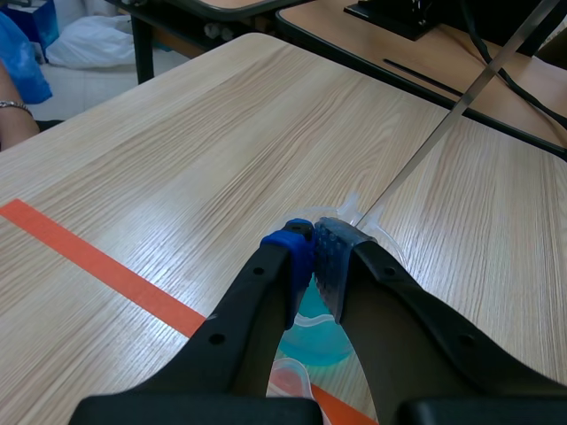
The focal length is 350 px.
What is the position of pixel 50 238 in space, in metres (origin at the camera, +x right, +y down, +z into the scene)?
(-0.204, 0.016, 0.298)

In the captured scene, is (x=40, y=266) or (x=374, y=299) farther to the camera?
(x=40, y=266)

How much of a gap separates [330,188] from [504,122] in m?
0.380

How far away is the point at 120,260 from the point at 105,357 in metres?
0.082

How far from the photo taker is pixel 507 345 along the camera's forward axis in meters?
0.307

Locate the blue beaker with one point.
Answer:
[319, 340]

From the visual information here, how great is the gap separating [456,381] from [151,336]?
0.252m

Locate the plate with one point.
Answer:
(461, 106)

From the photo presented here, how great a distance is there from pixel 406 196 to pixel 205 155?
241 millimetres

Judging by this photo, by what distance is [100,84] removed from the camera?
1601mm

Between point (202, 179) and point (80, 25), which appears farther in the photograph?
point (80, 25)

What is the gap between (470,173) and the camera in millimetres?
473

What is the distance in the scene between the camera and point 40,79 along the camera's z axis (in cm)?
142.8

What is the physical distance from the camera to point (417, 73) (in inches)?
25.16

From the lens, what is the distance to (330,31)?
0.693 meters

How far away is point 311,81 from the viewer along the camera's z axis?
0.559 meters

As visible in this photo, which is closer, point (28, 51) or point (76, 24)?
point (28, 51)

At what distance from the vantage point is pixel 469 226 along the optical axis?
0.402m

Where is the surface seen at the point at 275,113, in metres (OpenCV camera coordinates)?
(-0.014, -0.147, 0.481)
